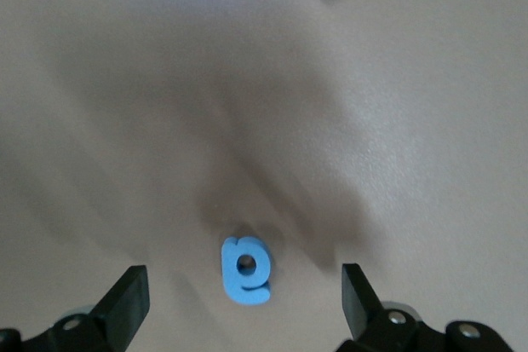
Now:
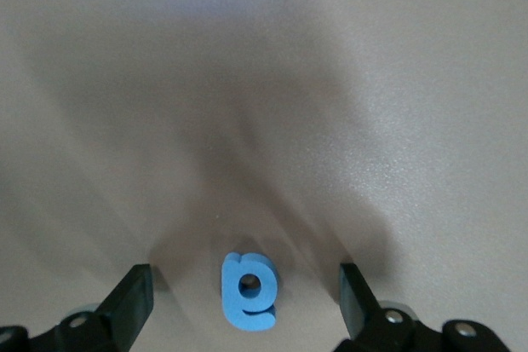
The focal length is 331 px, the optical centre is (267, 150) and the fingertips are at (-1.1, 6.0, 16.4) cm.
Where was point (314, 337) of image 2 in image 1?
[306, 310]
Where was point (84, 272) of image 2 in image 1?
[96, 247]
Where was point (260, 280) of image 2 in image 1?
[255, 260]
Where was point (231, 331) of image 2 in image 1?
[231, 306]
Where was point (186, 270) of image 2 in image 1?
[190, 253]
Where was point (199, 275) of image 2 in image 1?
[201, 256]
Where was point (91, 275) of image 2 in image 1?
[102, 252]
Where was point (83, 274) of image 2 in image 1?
[94, 249]
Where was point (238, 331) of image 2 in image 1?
[237, 305]
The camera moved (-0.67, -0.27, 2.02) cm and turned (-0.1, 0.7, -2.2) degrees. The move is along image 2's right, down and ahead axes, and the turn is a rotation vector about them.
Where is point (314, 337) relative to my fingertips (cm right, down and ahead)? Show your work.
Match in image 1: (306, 310)
Lens distortion: small
Corrected for the turn = (306, 310) rotated by (0.1, -0.7, 2.2) degrees = (296, 310)
Parallax in y = 310 − 337 = -27 px
Pixels from centre = 310 − 150 = 160 px
Depth = (focal length × move down − pixels from centre × move ahead) ÷ parallax = (331 × (-0.27) − 160 × 2.02) ÷ (-27) = (-89.37 − 323.2) ÷ (-27) = -412.57 ÷ (-27) = 15.3 cm
Right of the camera ≈ 2.2 cm
Down from the camera ≈ 8.8 cm
Offset = (right, down, depth) − fingertips = (2.2, 8.8, 15.3) − (-1.1, 6.0, 16.4) = (3.3, 2.8, -1.1) cm
Would closing now pinch that exact spot? no
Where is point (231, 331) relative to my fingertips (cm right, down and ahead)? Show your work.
Match in image 1: (231, 306)
Lens distortion: small
Corrected for the turn = (231, 306) rotated by (0.1, -0.7, 2.2) degrees = (221, 304)
Parallax in y = 304 − 331 = -27 px
Pixels from centre = 304 − 150 = 154 px
Depth = (focal length × move down − pixels from centre × move ahead) ÷ parallax = (331 × (-0.27) − 154 × 2.02) ÷ (-27) = (-89.37 − 311.08) ÷ (-27) = -400.45 ÷ (-27) = 14.8 cm
Right of the camera = (x − centre x) × depth ÷ focal length = (231 − 267) × 14.8 ÷ 331 = -1.6 cm
Down from the camera = (y − centre y) × depth ÷ focal length = (331 − 150) × 14.8 ÷ 331 = 8.1 cm
Offset = (right, down, depth) − fingertips = (-1.6, 8.1, 14.8) − (-1.1, 6.0, 16.4) = (-0.5, 2.1, -1.6) cm
Would closing now pinch that exact spot? no
